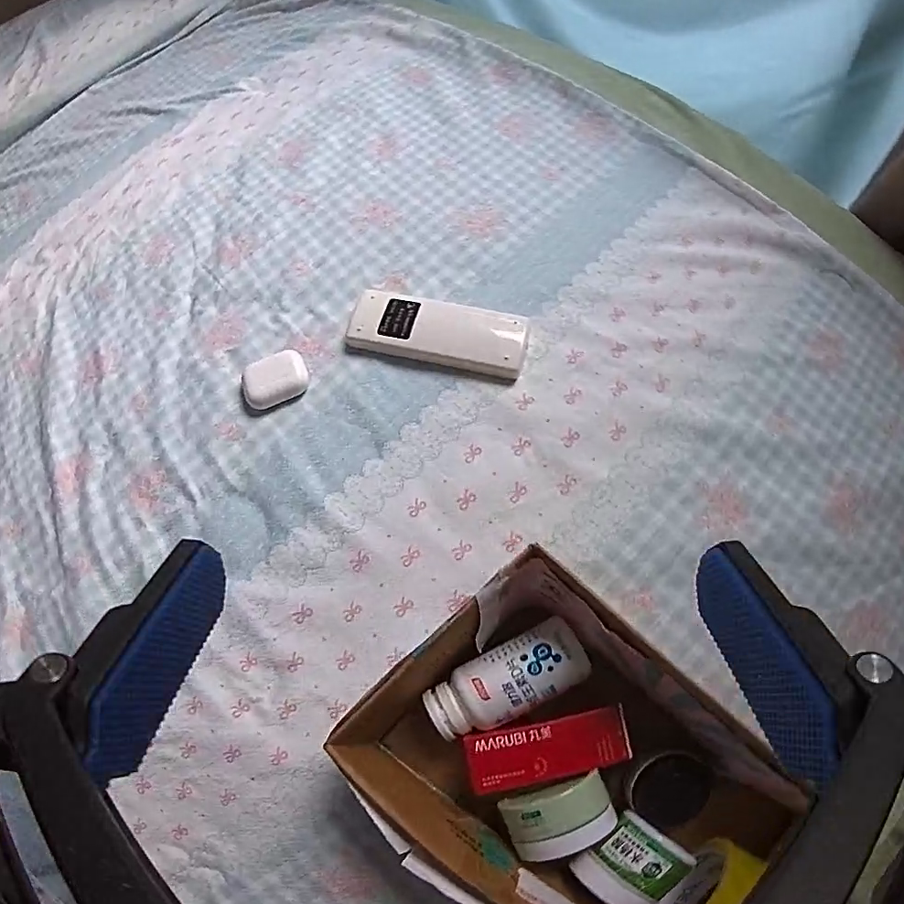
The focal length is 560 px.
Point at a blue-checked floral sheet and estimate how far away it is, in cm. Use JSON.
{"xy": [204, 209], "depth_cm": 58.9}
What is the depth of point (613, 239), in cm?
53.1
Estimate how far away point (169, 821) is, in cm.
29.9
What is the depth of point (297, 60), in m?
0.73
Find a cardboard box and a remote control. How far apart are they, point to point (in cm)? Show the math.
Cardboard box: pixel (407, 776), depth ~ 30.6 cm
Remote control: pixel (402, 326), depth ~ 48.2 cm
Offset in the image plane ~ 31.0 cm
Depth offset = 48.2 - 30.6 = 17.6 cm
Total distance = sqrt(offset in the image plane**2 + depth offset**2) = sqrt(31.0**2 + 17.6**2) = 35.6 cm
